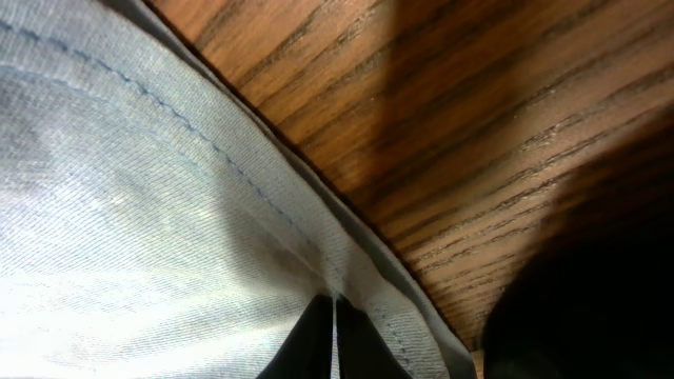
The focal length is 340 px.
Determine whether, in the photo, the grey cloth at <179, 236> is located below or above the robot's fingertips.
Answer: above
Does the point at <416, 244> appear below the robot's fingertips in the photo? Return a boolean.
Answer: false
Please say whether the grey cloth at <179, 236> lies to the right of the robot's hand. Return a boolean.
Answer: false
